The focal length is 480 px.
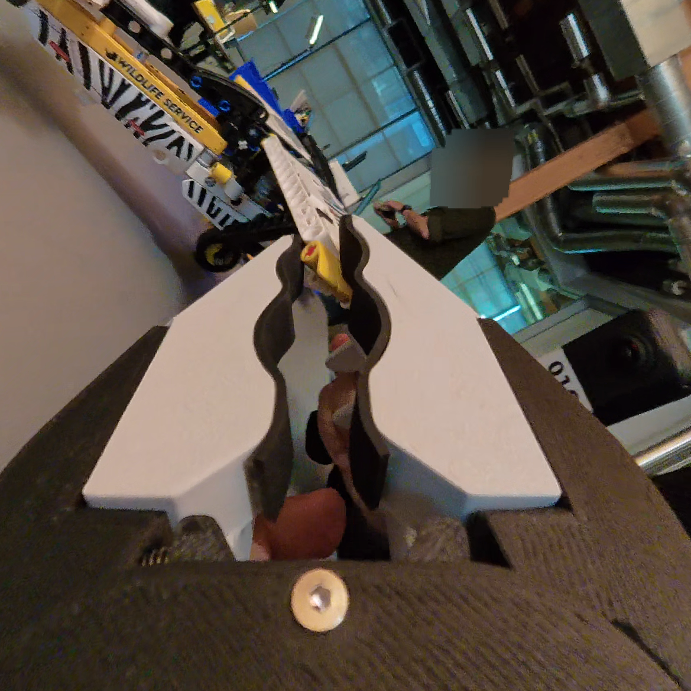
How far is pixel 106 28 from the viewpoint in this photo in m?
0.17

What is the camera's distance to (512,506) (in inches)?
2.70

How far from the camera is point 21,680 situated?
49mm

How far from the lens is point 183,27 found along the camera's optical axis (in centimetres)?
349.6

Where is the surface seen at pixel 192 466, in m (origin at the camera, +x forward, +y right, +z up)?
(0.070, -0.022, -0.016)

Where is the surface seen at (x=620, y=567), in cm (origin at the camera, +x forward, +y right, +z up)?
(6.3, 3.3, -2.5)

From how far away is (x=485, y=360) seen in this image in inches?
3.49

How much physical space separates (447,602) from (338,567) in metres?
0.01

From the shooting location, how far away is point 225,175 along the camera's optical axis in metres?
0.19

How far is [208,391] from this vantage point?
0.264ft

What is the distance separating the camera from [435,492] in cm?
7.0

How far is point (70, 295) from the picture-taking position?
0.16 meters

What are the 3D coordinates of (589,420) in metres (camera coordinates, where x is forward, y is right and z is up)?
(0.079, 0.038, -0.011)
